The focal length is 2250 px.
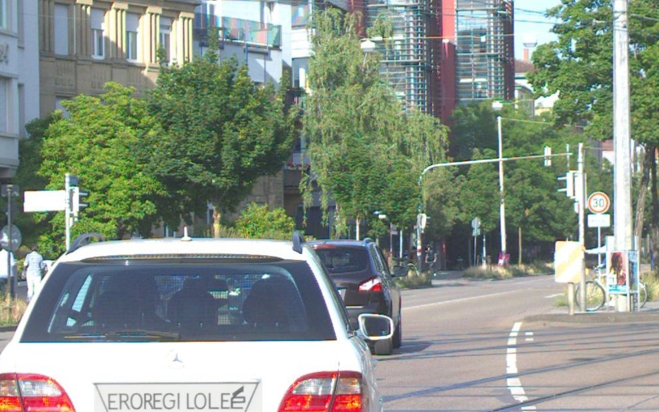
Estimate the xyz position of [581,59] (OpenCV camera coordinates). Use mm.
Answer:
(7879, -4544, 70738)

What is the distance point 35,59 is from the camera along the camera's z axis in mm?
74216

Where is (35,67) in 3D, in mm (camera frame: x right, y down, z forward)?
(-9669, -4538, 74286)

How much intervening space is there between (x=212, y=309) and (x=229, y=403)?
448 mm

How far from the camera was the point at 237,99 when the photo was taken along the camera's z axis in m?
65.6

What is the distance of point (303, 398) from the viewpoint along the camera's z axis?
30.1 feet

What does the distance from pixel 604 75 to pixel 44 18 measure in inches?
793

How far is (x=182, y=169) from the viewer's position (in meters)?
66.2

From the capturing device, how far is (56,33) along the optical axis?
7931cm

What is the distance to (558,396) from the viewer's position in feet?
71.1

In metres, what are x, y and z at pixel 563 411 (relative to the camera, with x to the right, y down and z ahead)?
(2.04, 1.78, 19.67)

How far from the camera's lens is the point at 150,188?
233 ft

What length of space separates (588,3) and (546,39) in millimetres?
2708

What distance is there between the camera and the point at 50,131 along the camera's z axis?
257 ft

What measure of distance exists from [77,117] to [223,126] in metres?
13.4

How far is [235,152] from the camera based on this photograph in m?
65.1

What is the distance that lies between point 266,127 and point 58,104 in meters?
16.0
